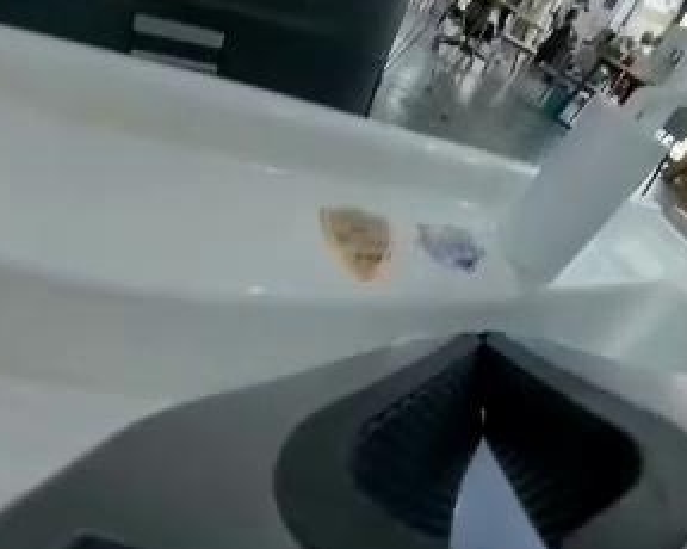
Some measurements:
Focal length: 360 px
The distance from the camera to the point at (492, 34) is 2606 mm.
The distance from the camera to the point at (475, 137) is 1766 mm.
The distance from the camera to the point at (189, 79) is 172 mm.
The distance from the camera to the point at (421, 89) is 1940 mm.
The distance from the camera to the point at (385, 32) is 411 mm.
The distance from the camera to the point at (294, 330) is 170 mm.
